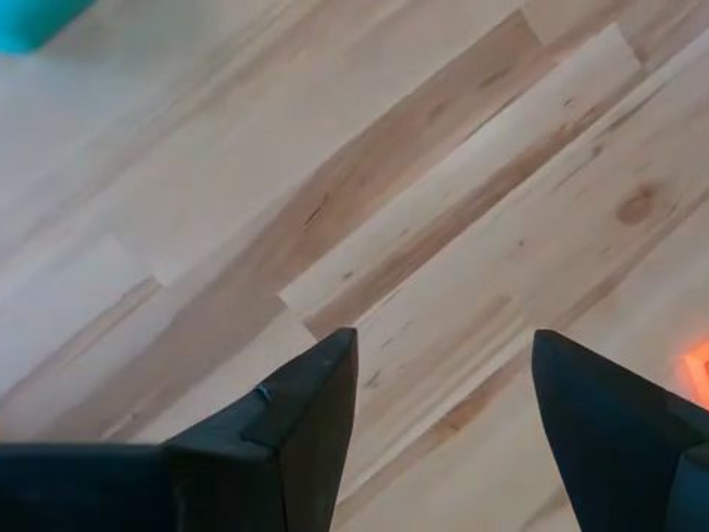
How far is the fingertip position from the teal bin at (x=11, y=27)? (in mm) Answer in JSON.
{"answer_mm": 274}
